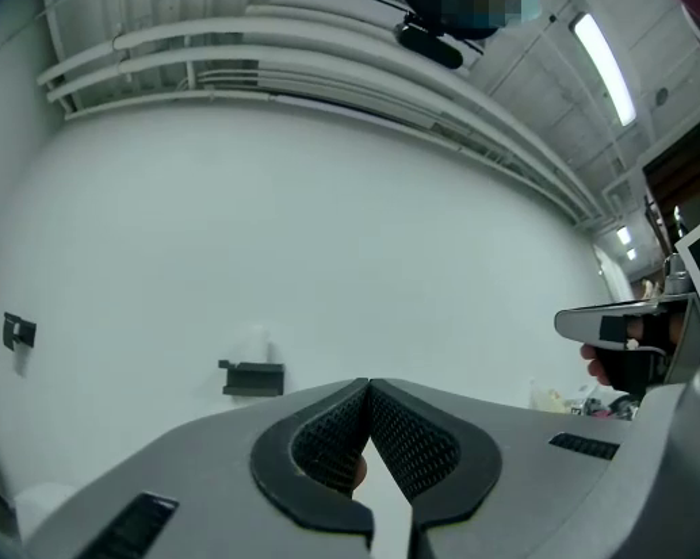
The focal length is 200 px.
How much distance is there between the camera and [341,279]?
0.73 meters

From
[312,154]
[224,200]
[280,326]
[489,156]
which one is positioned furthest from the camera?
[489,156]

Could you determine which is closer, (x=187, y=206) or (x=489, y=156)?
(x=187, y=206)

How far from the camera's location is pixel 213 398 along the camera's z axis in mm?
483

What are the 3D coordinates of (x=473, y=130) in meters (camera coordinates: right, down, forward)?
(0.915, -1.140, 1.187)

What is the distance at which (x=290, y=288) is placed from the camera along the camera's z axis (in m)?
0.67

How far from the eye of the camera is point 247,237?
2.265 ft

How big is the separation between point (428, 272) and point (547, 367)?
3.272ft

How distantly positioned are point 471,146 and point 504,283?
1.25 meters

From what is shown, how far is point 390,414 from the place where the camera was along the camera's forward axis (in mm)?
84

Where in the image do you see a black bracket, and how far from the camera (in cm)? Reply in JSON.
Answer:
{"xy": [251, 375], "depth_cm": 51.8}

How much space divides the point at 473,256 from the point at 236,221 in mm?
1121

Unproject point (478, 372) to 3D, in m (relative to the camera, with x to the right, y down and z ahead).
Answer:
(0.539, 0.401, 0.729)

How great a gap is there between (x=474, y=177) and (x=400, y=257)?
1.17m

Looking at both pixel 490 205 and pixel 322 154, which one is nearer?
pixel 322 154

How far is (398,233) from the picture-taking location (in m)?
0.89

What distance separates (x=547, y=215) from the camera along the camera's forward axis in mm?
1665

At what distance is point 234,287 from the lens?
2.024 feet
